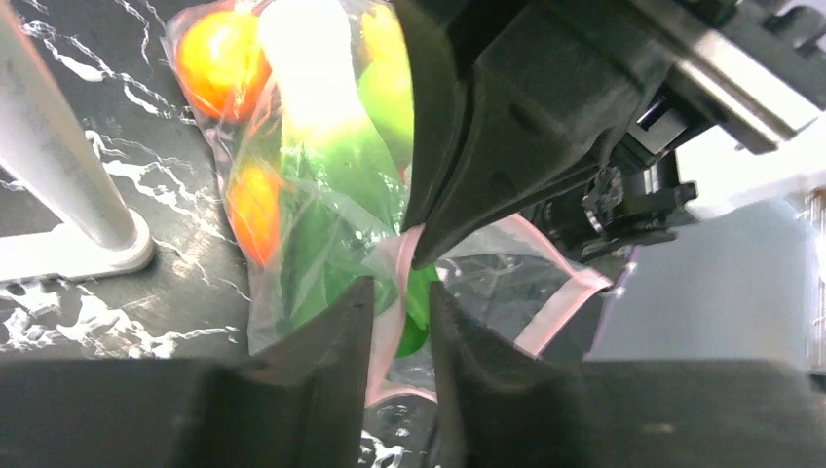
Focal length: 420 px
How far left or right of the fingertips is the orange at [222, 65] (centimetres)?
About 12.2 cm to the left.

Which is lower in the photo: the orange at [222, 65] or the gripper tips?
The gripper tips are lower in the photo.

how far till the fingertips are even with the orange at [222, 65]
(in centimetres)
Approx. 19.0 cm.

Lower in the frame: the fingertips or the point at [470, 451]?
The point at [470, 451] is lower in the frame.

